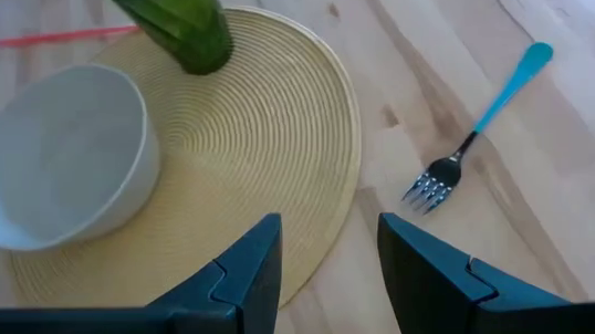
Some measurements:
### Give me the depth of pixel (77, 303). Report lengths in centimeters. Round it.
31

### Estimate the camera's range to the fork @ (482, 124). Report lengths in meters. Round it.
0.30

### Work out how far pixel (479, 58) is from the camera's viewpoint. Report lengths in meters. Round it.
0.33

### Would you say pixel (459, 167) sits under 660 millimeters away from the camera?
yes

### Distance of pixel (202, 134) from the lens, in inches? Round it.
14

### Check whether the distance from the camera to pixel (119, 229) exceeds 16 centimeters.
yes

